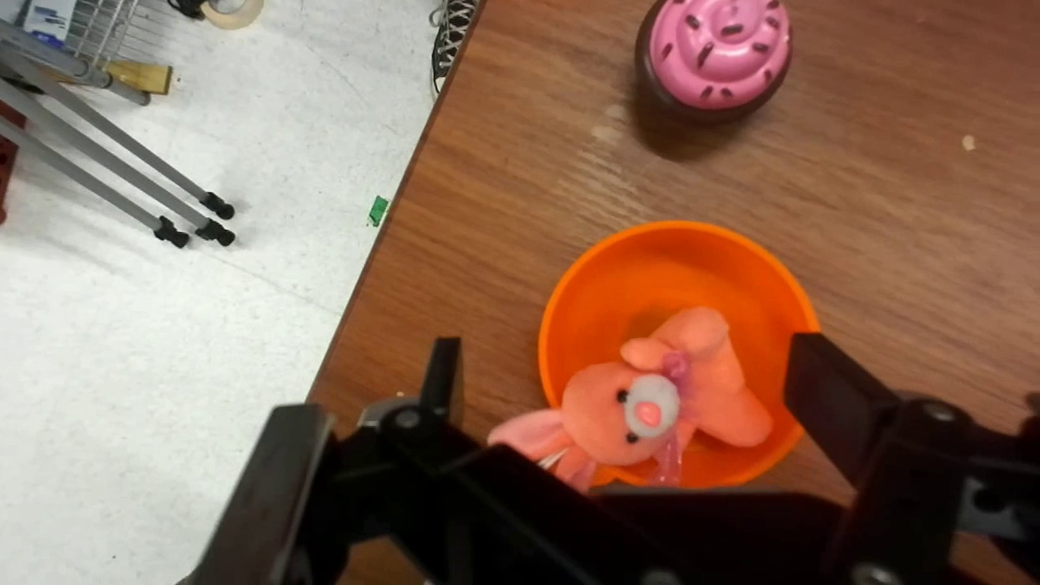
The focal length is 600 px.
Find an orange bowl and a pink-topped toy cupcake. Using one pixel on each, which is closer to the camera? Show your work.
Orange bowl: at (669, 266), depth: about 21.4 cm
Pink-topped toy cupcake: at (712, 45), depth: about 18.0 cm
Depths: 18.0 < 21.4
Answer: pink-topped toy cupcake
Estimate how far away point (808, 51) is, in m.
0.224
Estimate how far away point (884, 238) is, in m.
0.216
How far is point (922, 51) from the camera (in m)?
0.219
